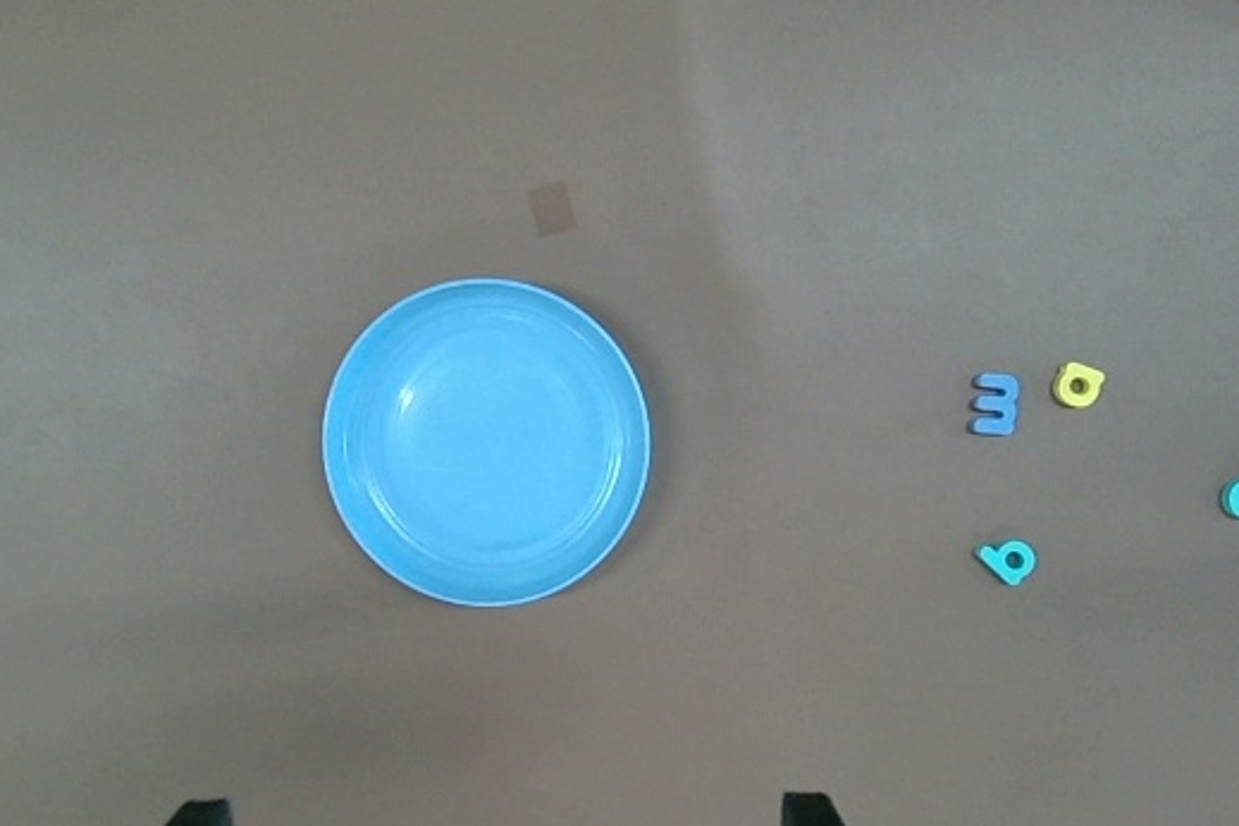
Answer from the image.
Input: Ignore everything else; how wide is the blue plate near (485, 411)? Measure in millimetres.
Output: It's about 196 mm across.
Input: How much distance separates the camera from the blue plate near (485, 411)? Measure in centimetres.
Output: 57.0 cm, roughly.
